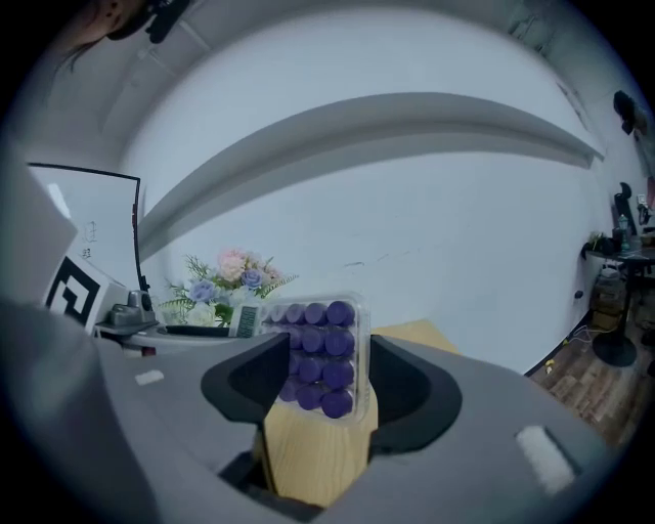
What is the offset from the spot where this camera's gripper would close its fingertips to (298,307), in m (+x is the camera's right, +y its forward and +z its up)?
(-0.016, 0.002, 0.018)

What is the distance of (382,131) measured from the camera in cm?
47.7

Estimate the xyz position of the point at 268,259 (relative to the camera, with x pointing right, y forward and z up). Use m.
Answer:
(-0.231, 0.566, -0.002)

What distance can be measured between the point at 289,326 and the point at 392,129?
71.4cm

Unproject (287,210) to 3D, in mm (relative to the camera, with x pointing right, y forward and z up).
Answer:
(-158, 552, 182)

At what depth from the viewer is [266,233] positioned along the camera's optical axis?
1.867 feet

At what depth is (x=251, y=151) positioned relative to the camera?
1.556ft

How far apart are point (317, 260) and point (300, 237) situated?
10.3 centimetres

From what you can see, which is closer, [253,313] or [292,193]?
[253,313]

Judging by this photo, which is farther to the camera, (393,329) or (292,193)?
(292,193)

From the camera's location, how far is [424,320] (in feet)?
1.54

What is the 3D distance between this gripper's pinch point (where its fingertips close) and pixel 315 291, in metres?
0.45

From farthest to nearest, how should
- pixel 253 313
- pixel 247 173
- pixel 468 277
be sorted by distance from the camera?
pixel 247 173 > pixel 468 277 > pixel 253 313

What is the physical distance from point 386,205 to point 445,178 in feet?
0.86

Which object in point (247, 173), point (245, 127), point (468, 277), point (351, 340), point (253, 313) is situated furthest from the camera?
point (247, 173)

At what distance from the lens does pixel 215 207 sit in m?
0.61

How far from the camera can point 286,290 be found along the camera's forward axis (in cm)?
56.5

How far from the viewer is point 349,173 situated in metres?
0.51

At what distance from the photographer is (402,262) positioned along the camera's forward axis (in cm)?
49.4

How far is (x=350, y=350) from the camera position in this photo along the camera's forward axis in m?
0.09

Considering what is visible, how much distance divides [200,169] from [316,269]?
0.61 meters

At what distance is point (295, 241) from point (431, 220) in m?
0.49

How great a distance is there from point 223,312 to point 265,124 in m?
0.55

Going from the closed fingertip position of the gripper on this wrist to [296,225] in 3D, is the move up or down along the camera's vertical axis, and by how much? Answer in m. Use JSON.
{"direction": "up", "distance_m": 0.174}

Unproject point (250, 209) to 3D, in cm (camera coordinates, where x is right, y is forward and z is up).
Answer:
(-32.4, 57.7, 20.4)

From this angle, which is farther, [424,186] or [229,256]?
[424,186]

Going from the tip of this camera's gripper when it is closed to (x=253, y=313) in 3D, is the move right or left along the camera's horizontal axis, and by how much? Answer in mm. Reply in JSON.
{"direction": "left", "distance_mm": 62}
